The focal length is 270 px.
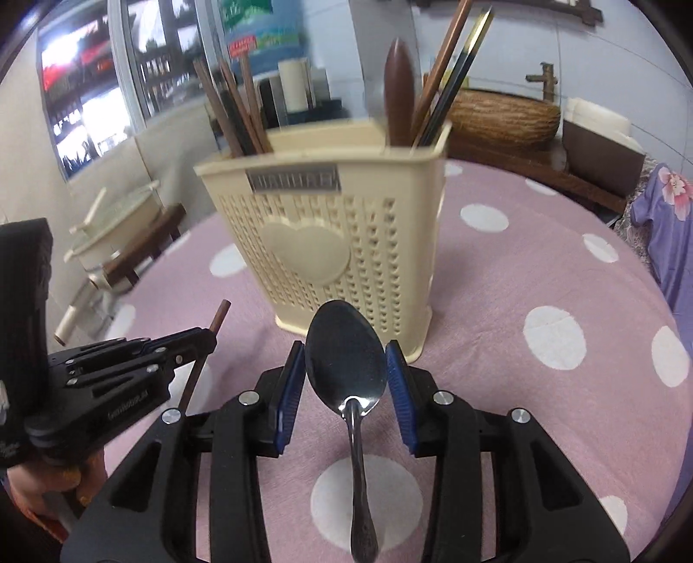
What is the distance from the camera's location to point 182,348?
0.463 feet

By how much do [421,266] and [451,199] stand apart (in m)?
0.289

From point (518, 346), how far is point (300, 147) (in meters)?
0.230

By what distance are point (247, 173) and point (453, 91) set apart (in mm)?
120

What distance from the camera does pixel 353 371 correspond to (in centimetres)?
11.7

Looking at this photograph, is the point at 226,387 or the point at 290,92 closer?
the point at 226,387

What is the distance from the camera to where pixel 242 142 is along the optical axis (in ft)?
0.532

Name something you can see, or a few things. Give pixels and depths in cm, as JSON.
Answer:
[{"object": "woven basket", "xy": [503, 117], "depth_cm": 47.1}, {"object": "metal spoon", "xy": [347, 347], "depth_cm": 11.9}, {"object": "dark brown utensil", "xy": [399, 95], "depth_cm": 10.5}, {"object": "holder", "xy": [329, 243], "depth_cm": 13.4}]

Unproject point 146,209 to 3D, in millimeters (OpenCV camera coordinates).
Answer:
(-480, -173, 496)

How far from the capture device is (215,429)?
0.063 meters

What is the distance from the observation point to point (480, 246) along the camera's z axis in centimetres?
27.8

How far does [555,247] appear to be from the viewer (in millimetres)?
253

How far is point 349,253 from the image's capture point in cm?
13.4

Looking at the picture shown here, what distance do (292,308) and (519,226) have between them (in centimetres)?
30.2

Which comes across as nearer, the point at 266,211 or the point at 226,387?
the point at 266,211

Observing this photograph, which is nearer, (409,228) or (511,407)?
(409,228)

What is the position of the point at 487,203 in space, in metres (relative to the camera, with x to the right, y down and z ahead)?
(0.213, -0.115, 0.345)

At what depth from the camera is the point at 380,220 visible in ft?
0.367
